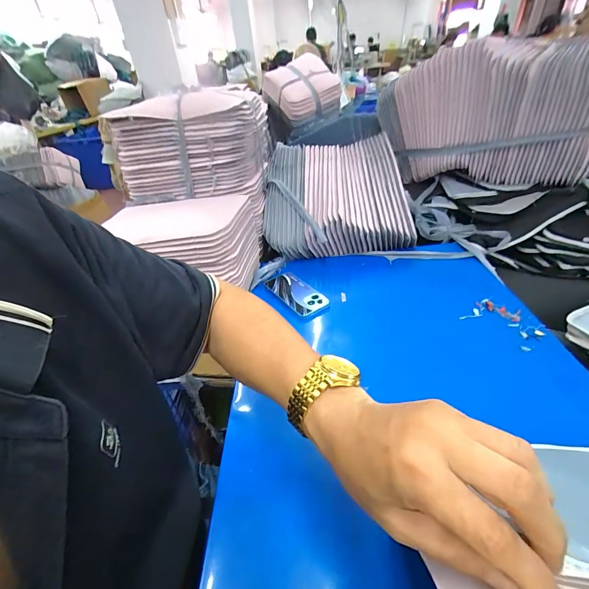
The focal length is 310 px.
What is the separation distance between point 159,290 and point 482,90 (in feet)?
3.272

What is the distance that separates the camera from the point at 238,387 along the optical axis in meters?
0.481

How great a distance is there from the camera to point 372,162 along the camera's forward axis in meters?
0.834

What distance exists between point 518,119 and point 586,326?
22.93 inches

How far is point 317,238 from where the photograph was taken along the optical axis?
766 mm

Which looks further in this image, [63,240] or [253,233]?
[253,233]

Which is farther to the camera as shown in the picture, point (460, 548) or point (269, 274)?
point (269, 274)

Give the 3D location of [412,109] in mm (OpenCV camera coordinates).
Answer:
(378, -591, 991)

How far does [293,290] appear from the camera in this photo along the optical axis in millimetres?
716

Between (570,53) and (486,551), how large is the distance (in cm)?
101.9

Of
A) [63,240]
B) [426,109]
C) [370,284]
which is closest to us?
[63,240]

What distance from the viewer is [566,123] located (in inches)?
30.20

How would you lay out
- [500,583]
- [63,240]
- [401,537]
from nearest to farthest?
[500,583] < [401,537] < [63,240]

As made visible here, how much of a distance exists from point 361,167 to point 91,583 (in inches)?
35.49

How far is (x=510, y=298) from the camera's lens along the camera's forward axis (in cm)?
62.0

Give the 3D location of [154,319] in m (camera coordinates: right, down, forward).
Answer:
(-0.121, 0.022, 0.267)

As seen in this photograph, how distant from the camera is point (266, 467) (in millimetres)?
444

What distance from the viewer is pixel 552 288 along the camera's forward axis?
0.690m

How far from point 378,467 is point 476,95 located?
104.1 centimetres

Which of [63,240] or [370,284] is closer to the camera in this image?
[63,240]

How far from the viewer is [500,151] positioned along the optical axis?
85.4 centimetres

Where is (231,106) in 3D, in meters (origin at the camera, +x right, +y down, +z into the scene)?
(-0.132, -0.396, 0.653)

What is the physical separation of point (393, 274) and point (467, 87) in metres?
0.580
